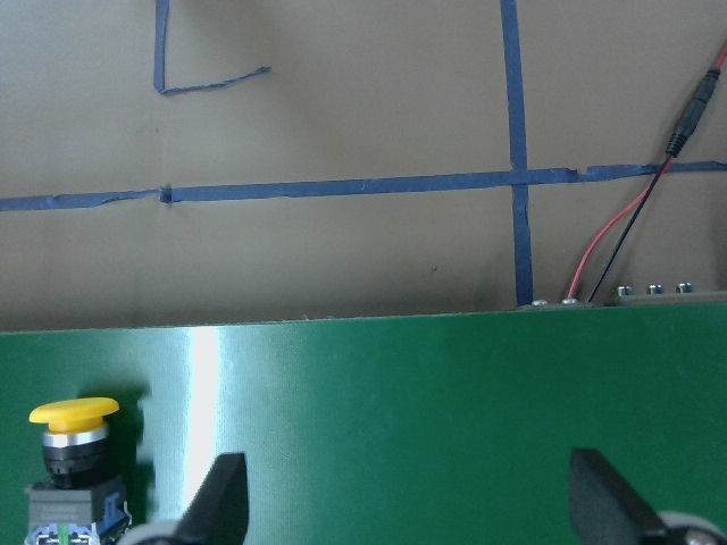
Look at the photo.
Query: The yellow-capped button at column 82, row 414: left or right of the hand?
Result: left
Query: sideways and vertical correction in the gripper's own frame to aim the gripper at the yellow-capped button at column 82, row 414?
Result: 15.4 cm to the left, then 2.5 cm down
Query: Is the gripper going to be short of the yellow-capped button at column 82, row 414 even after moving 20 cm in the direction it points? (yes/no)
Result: no
